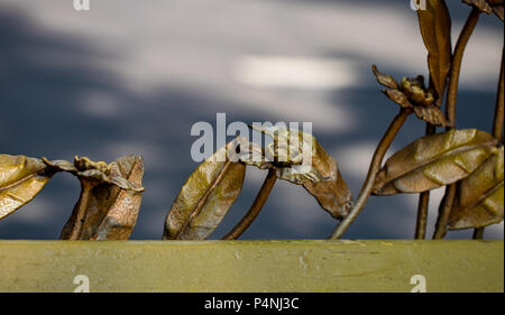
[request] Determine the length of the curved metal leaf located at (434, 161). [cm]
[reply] Around 8.7 cm.
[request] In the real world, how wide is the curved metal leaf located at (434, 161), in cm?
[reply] Around 3.5 cm.
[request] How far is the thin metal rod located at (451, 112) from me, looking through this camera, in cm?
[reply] Around 70.6 cm.
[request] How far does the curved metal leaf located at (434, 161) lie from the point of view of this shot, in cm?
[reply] Around 69.8 cm.
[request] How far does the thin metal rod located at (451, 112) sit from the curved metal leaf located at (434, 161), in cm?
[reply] Around 3.7 cm.
